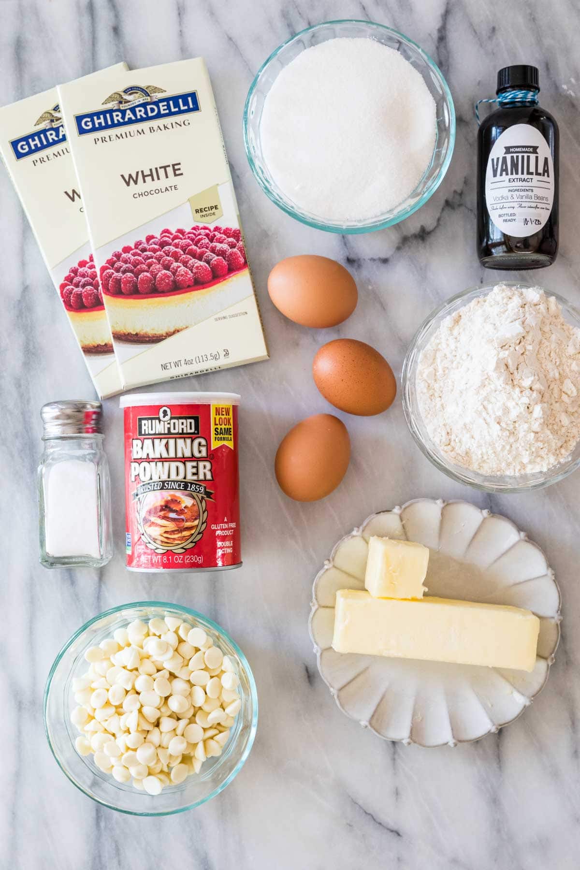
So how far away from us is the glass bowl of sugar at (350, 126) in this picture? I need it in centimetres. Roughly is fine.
Around 51 centimetres.

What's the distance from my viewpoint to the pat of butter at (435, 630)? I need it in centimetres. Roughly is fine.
Around 51 centimetres.

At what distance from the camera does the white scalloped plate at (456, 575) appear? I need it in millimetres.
Around 540 millimetres.

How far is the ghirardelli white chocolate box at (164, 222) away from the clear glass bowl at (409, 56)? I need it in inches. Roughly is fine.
Around 7 inches.

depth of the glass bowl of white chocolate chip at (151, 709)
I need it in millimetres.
Around 504 millimetres.

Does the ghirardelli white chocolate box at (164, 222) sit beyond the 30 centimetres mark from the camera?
Yes.

